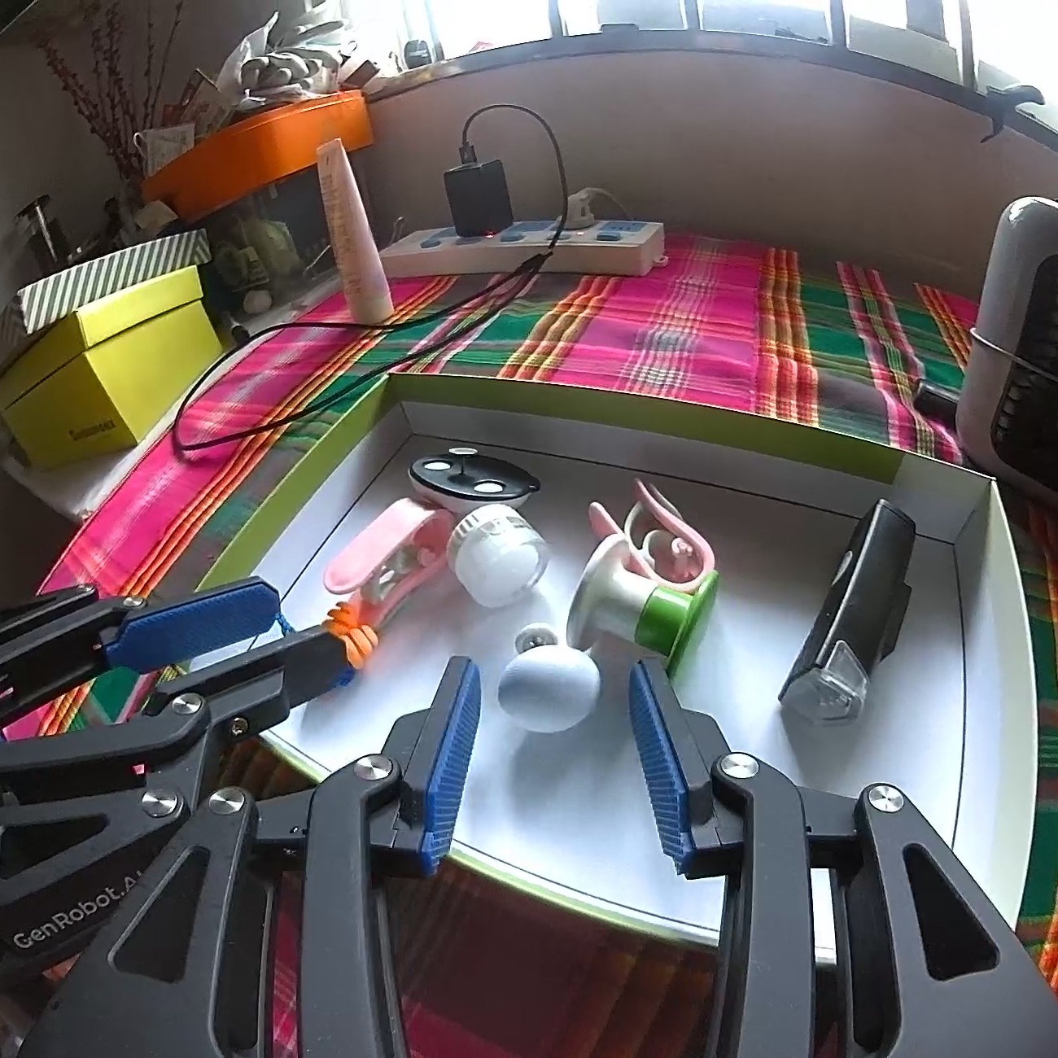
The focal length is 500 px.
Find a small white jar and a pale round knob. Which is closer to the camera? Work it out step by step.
Small white jar: pixel (495, 554), depth ≈ 14.1 cm
Pale round knob: pixel (550, 692), depth ≈ 11.7 cm
Comparison: 11.7 < 14.1
Closer to the camera: pale round knob
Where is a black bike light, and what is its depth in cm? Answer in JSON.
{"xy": [855, 611], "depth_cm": 10.9}
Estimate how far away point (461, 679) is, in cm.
10.8
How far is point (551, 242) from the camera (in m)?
0.320
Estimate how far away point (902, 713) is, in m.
0.113
